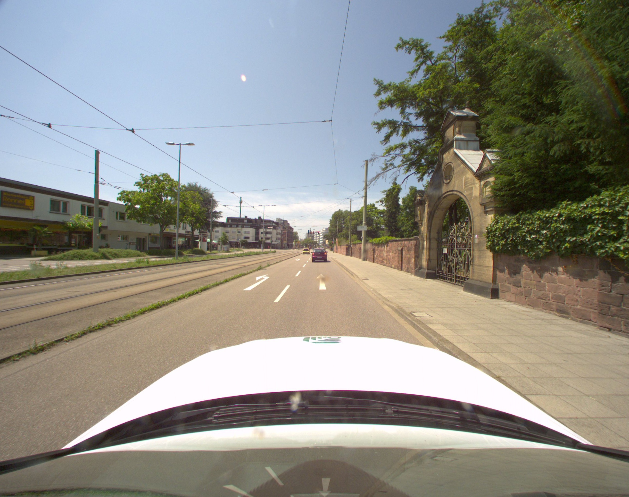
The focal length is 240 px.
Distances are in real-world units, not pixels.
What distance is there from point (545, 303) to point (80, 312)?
34.9ft

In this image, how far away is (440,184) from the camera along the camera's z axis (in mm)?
9700

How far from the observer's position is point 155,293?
25.3 ft

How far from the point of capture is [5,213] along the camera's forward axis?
21405 mm

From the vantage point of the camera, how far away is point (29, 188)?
75.6 ft

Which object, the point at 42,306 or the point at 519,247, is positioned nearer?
the point at 519,247

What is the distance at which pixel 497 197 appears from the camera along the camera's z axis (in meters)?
6.44

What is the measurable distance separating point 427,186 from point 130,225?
41.5m

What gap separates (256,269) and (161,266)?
6.83 meters

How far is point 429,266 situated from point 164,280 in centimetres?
1201

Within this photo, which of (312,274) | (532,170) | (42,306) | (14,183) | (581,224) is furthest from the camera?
(14,183)

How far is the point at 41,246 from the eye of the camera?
25044 mm

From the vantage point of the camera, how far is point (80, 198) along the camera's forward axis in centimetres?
2811

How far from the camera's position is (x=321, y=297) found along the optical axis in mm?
7244

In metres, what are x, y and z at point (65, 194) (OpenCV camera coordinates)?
(-28.40, -5.86, 26.36)

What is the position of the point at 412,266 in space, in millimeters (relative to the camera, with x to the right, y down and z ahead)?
(5030, 1013, 12699)

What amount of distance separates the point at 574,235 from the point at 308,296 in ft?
20.1

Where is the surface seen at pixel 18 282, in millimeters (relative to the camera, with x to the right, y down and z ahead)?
(-10966, 1268, 8598)

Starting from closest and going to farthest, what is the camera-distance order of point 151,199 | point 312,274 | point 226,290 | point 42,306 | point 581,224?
point 581,224, point 42,306, point 226,290, point 312,274, point 151,199

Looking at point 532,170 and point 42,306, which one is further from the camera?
point 42,306

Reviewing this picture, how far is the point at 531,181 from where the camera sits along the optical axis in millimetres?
5279

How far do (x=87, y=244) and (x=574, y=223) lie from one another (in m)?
44.7

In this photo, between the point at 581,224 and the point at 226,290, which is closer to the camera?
the point at 581,224
